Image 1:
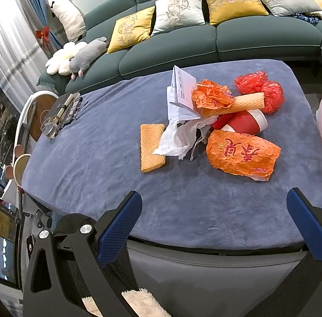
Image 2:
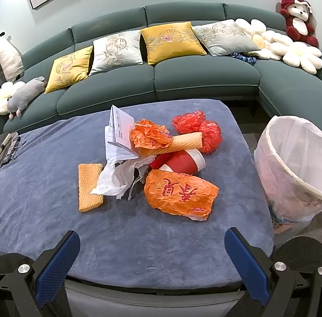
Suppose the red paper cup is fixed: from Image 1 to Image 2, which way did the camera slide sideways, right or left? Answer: right
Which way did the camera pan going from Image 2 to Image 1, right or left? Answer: left
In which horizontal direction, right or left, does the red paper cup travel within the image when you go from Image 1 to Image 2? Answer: left
